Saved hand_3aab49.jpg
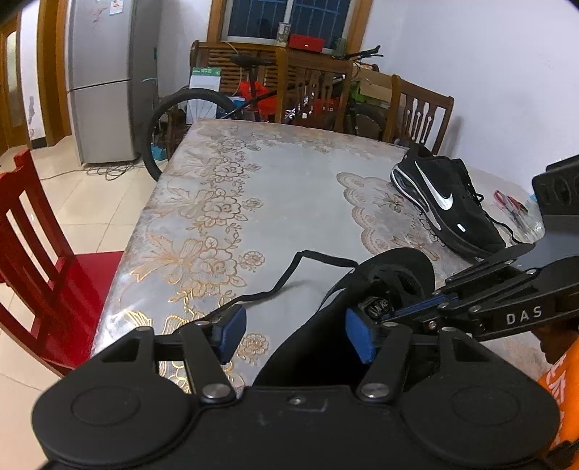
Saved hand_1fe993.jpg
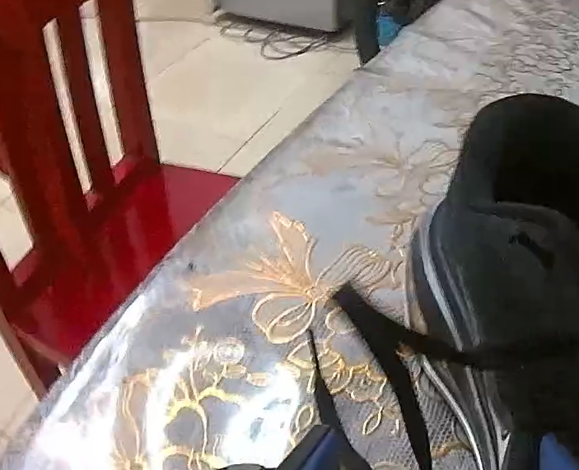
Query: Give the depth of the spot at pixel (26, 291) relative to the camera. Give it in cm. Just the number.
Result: 75.0
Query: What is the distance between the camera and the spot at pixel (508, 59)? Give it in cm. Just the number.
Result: 48.6
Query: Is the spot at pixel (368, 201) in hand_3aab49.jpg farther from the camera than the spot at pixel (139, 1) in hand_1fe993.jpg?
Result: No
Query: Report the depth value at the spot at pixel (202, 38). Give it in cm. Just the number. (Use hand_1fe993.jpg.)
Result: 221.4
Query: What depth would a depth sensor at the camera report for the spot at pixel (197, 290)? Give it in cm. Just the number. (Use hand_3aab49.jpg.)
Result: 28.3
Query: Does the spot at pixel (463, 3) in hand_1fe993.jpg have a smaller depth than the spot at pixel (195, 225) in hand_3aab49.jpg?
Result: No
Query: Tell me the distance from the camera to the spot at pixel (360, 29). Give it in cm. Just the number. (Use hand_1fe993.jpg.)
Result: 168.2
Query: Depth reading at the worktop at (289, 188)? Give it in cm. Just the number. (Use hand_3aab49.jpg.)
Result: 46.4
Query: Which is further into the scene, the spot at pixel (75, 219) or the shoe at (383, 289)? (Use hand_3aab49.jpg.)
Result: spot at pixel (75, 219)
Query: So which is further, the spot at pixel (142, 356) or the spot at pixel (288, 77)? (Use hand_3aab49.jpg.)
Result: spot at pixel (288, 77)
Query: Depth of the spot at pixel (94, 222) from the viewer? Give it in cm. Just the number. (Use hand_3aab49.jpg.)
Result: 127.4
